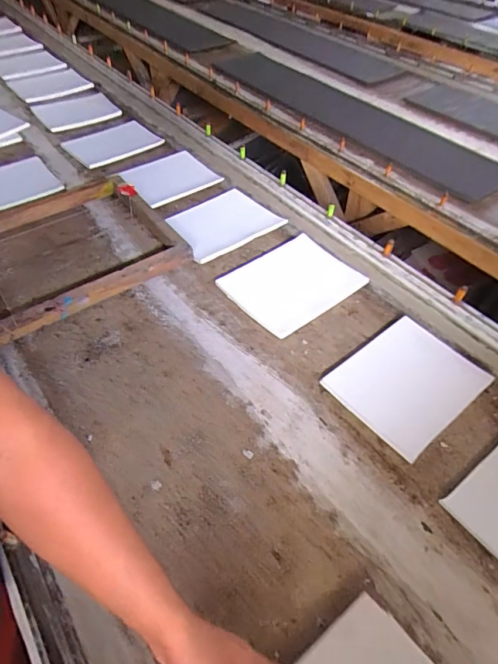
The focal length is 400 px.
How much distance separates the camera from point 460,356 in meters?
0.769

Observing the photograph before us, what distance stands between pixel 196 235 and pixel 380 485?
0.680m

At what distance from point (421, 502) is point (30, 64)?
1.896 m

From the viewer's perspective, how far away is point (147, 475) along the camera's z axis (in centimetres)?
63.6

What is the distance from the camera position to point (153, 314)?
84.1 cm

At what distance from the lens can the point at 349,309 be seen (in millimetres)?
858

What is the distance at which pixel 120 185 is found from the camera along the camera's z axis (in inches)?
40.44

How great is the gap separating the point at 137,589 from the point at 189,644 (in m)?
0.074

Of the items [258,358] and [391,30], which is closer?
[258,358]

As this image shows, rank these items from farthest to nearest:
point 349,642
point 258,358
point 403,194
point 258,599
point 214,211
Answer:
point 403,194
point 214,211
point 258,358
point 258,599
point 349,642

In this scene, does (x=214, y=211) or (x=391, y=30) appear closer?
(x=214, y=211)

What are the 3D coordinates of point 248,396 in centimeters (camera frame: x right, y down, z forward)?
(-0.1, 11.7, 72.8)

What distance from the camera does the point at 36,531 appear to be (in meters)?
0.372

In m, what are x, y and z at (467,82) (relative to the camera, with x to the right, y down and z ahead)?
(0.876, -1.000, 1.609)

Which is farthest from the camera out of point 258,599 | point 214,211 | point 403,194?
point 403,194

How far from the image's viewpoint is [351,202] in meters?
1.366

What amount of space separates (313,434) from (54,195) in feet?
2.923

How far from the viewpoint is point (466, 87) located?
62.51 inches

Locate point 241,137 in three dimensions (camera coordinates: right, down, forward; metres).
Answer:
(-0.037, -0.899, 1.861)

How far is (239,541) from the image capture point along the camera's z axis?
58.3 cm

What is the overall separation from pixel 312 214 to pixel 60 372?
696 mm

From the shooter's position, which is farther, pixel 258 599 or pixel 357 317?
pixel 357 317

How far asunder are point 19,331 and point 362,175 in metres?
1.057
